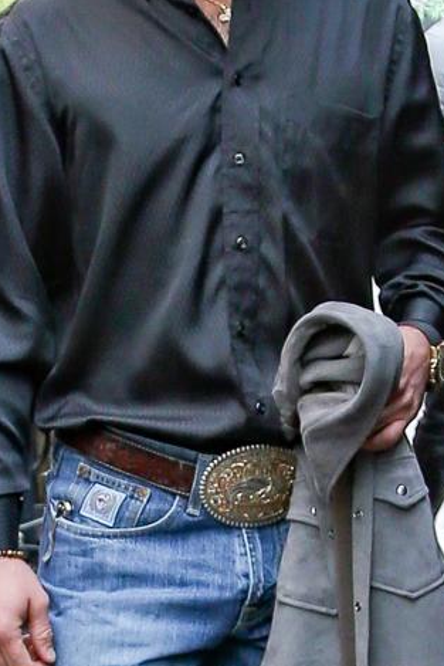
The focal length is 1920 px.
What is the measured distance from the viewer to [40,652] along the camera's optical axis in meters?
2.70

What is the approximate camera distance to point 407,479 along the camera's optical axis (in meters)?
2.64

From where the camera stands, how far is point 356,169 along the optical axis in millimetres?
2823

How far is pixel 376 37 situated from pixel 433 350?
0.48 m

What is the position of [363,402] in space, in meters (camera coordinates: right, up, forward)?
(0.19, -0.09, 2.53)

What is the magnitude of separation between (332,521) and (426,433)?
9.88 ft

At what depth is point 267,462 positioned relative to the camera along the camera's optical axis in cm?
274

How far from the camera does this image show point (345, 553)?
8.51ft

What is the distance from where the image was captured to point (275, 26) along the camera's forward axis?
2804 millimetres

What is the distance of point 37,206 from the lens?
9.20 feet

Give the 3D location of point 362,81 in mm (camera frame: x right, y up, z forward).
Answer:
(207, 370, 2818)

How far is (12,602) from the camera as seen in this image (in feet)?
8.76

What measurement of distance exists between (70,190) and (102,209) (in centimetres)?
8

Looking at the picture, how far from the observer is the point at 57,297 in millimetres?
2899

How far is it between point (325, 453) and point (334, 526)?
0.11m

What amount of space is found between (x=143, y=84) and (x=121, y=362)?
0.40 metres

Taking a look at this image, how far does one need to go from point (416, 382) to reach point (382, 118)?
419mm

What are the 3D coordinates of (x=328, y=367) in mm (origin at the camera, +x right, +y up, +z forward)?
(140, -44, 2534)
